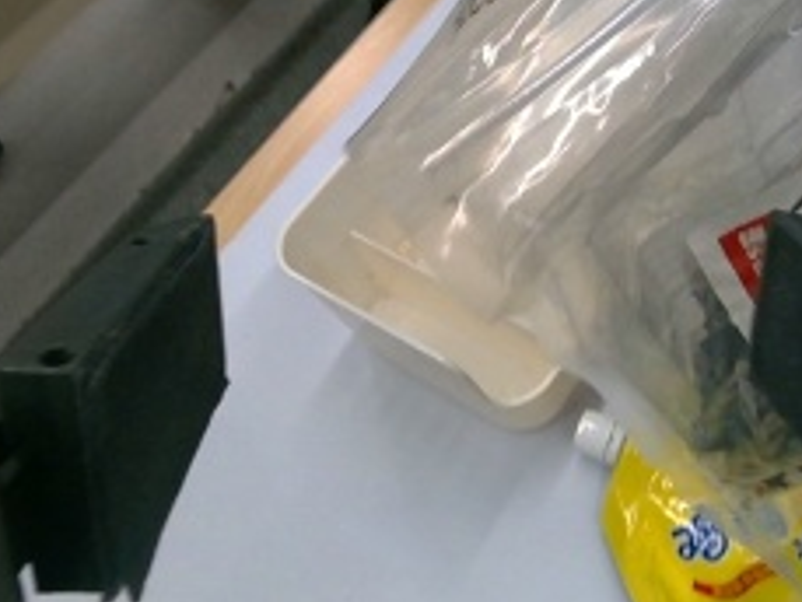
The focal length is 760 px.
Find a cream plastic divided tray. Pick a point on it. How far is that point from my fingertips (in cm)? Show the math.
Where the fingertips would meet: pixel (475, 267), depth ≈ 11.4 cm
Cream plastic divided tray: pixel (355, 264), depth ≈ 40.9 cm
Ahead = object depth − fingertip depth = 40.9 − 11.4 = 29.5 cm
Right of the fingertips ≈ -3.9 cm
Down from the fingertips ≈ 1.8 cm
Total distance = √(ahead² + right² + down²) = √(29.5² + (-3.9)² + 1.8²) = 29.8 cm
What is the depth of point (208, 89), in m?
1.673
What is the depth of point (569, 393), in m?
0.370
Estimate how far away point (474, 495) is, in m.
0.359
